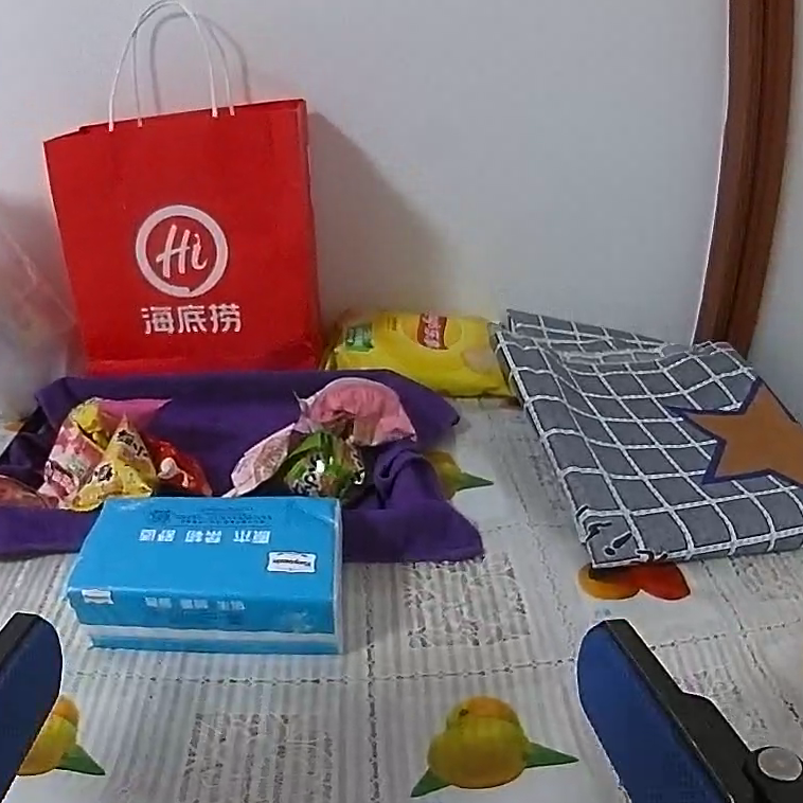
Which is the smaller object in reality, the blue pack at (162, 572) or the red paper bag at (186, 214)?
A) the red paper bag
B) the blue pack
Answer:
B) the blue pack
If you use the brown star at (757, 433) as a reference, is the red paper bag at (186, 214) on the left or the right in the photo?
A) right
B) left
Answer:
B) left
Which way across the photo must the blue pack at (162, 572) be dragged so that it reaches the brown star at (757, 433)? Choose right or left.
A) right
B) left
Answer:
A) right
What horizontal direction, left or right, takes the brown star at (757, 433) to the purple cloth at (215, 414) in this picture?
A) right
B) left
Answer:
B) left
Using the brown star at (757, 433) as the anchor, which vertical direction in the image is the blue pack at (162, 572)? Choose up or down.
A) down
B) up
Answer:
A) down
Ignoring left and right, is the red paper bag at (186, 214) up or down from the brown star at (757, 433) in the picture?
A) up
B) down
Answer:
A) up
